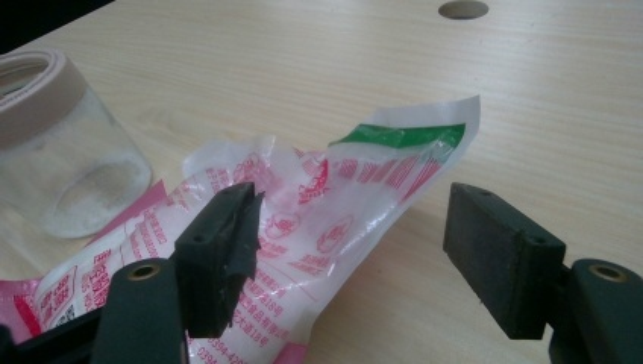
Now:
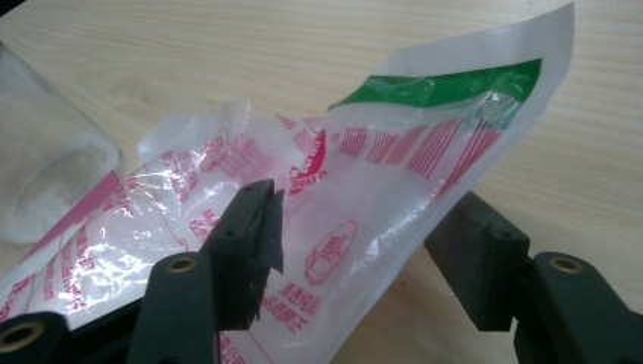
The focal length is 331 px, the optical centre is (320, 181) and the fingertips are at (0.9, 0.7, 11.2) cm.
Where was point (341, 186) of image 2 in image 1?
[340, 197]
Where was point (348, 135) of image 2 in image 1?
[344, 164]
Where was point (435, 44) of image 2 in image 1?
[405, 108]
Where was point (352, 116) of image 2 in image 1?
[347, 151]
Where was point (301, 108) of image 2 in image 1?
[305, 143]
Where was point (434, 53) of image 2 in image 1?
[405, 112]
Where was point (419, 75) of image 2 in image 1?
[394, 126]
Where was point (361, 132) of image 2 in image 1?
[354, 162]
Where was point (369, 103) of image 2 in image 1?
[359, 143]
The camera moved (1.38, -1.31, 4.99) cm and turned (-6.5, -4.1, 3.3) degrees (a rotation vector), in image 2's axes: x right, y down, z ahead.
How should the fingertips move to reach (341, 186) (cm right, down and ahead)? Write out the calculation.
Same point in image 1: (340, 197)
Lens distortion: small
Without the rotation = (340, 197) rotated by (6.5, 4.1, -3.3) degrees = (364, 158)
Shift in y = 158 - 186 = -28 px
Pixels from centre = 158 - 181 = -23 px
Depth = (focal length * move down - pixels from centre * move ahead) / shift = (331 * (-1.31) - (-23) * 4.99) / (-28) = (-433.61 - (-114.77)) / (-28) = -318.84 / (-28) = 11.4 cm
Right of the camera = (x - centre x) * depth / focal length = (341 - 320) * 11.4 / 331 = 0.7 cm
Down from the camera = (y - centre y) * depth / focal length = (186 - 181) * 11.4 / 331 = 0.2 cm
Offset = (right, down, depth) - fingertips = (0.7, 0.2, 11.4) - (0.9, 0.7, 11.2) = (-0.2, -0.5, 0.2) cm
Between the fingers? yes
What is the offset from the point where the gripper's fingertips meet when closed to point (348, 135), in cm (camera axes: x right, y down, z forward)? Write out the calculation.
Same point in image 1: (344, 164)
Lens distortion: small
Without the rotation = (344, 164) rotated by (6.5, 4.1, -3.3) degrees = (366, 124)
Shift in x = 366 - 348 = 18 px
Pixels from centre = 366 - 320 = 46 px
Depth = (focal length * move right - pixels from centre * move ahead) / shift = (331 * 1.38 - 46 * 4.99) / 18 = (456.78 - 229.54) / 18 = 227.24 / 18 = 12.6 cm
Right of the camera = (x - centre x) * depth / focal length = (348 - 320) * 12.6 / 331 = 1.1 cm
Down from the camera = (y - centre y) * depth / focal length = (135 - 181) * 12.6 / 331 = -1.8 cm
Offset = (right, down, depth) - fingertips = (1.1, -1.8, 12.6) - (0.9, 0.7, 11.2) = (0.2, -2.5, 1.4) cm
Between the fingers? no
